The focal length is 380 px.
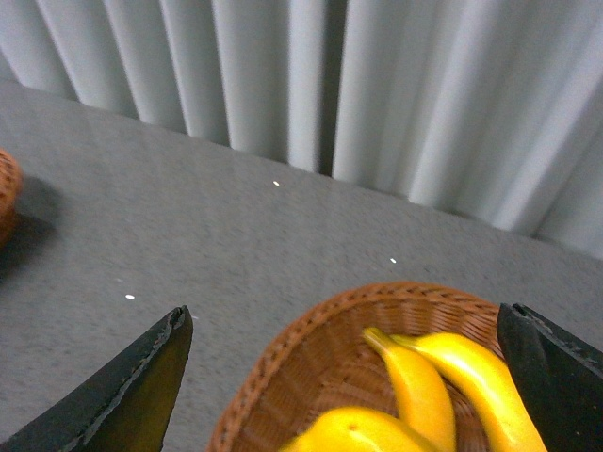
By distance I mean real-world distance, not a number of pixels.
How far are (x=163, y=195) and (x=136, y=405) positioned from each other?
0.46m

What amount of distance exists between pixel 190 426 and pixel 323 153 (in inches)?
14.85

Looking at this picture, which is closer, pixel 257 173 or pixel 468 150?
pixel 468 150

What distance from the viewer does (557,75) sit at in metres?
0.38

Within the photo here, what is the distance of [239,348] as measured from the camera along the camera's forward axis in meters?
0.34

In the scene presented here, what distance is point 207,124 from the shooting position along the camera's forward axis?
0.60 metres

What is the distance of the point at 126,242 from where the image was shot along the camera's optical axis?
436mm

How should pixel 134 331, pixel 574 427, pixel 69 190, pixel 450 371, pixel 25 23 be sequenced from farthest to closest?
pixel 25 23, pixel 69 190, pixel 134 331, pixel 450 371, pixel 574 427

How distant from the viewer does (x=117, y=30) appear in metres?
0.53

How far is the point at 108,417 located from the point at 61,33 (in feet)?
2.31

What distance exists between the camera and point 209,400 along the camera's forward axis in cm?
31.1

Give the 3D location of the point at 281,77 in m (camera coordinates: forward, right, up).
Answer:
(0.526, -0.030, 0.215)

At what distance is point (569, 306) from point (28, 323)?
0.54 meters

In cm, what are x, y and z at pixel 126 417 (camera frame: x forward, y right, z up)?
(7.0, -3.3, -3.5)

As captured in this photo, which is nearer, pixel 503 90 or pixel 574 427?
pixel 574 427

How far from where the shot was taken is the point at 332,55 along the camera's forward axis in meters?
0.44

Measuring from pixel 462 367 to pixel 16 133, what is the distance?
0.72m

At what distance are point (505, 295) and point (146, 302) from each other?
37.0 centimetres

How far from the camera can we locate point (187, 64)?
0.53 metres

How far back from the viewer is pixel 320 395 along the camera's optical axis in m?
0.31

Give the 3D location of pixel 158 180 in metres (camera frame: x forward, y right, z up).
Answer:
(0.522, -0.200, 0.070)

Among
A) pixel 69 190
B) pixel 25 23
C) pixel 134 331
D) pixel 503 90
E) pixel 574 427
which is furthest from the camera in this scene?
pixel 25 23

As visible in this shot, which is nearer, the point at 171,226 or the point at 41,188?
the point at 171,226
